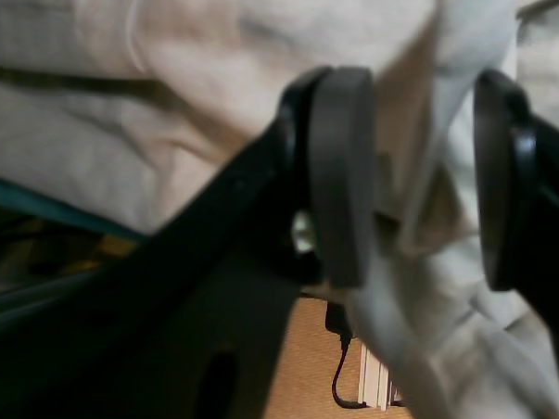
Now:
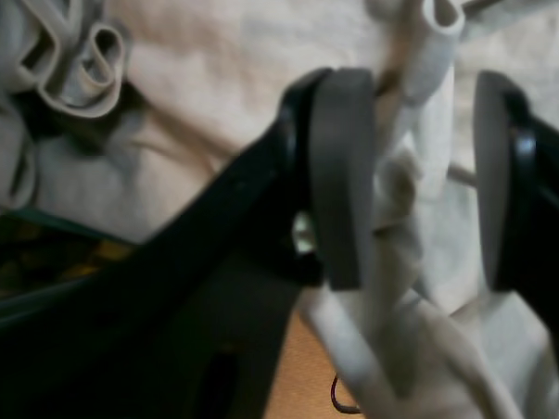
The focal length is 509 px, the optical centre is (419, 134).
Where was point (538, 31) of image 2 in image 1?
out of view
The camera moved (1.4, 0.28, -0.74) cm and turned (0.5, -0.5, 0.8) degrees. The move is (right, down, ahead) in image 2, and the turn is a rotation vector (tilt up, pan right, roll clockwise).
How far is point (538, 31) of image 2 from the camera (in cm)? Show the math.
In image 1: out of view, so can't triangulate
Depth by eye ≈ 11.8 cm
